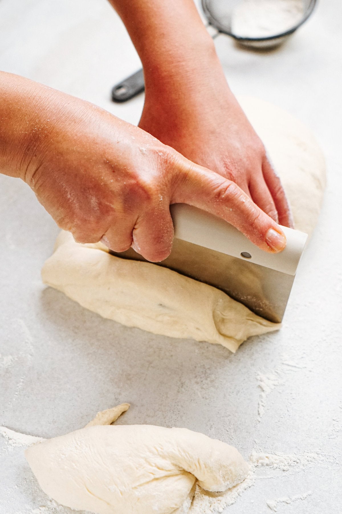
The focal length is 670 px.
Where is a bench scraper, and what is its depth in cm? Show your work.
Position in the image: (232, 260)
Edge pixels: (110, 251), (291, 285)
Size in pixels = √((291 − 110)² + (285 − 251)²) = 184 px
Real size ≈ 13.8 cm
Distance from the camera = focal length × real size / size in pixels = 670 × 13.8 / 184 = 50.2 cm
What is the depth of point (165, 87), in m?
0.52
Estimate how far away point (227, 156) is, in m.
0.50
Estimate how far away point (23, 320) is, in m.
0.58
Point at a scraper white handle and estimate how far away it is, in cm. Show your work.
Position in the image: (234, 238)
Edge pixels: (172, 219), (299, 259)
Size in pixels = √((299 − 172)² + (259 − 219)²) = 133 px
Real size ≈ 9.1 cm
Distance from the camera = focal length × real size / size in pixels = 670 × 9.1 / 133 = 45.8 cm
